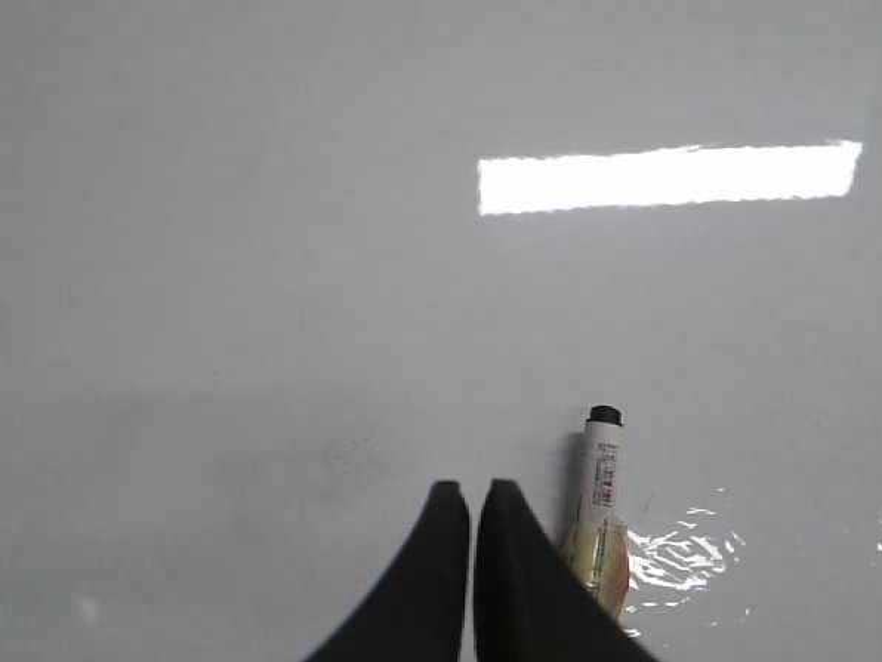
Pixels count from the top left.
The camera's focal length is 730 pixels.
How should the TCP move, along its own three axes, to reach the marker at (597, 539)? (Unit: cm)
right: 5.1 centimetres, then down: 11.1 centimetres, then forward: 14.6 centimetres
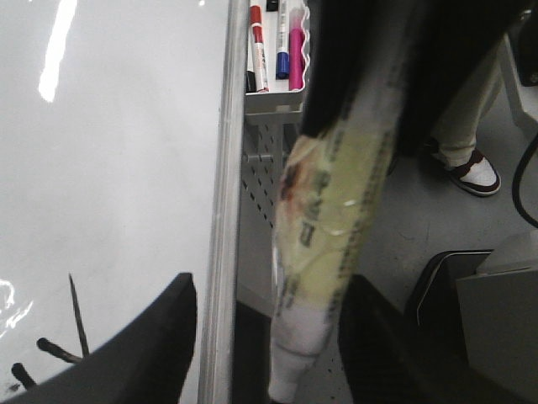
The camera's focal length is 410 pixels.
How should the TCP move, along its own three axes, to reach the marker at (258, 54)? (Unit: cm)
left: 0.7 centimetres, then up: 4.3 centimetres, then forward: 44.0 centimetres
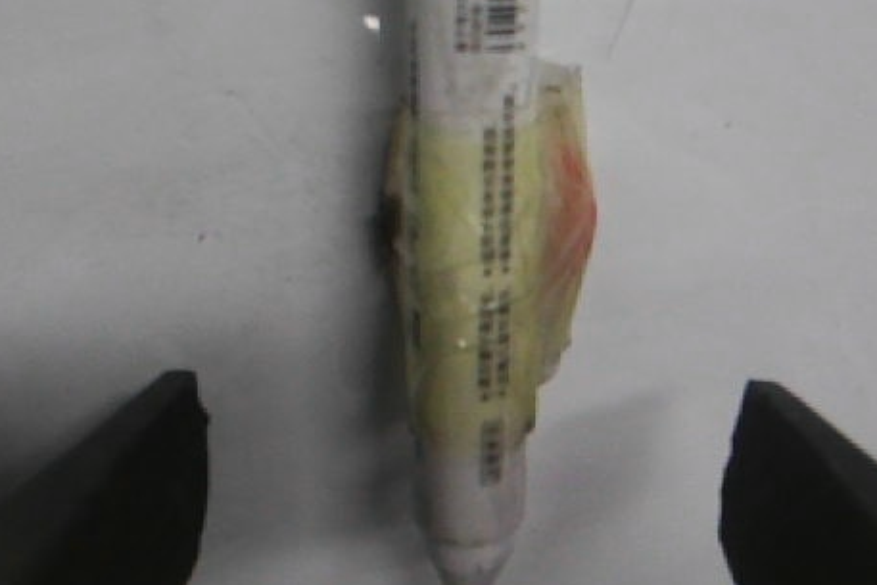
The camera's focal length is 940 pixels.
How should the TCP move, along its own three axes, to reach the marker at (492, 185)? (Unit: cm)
right: 0.3 centimetres, then up: 3.2 centimetres, then forward: 0.4 centimetres
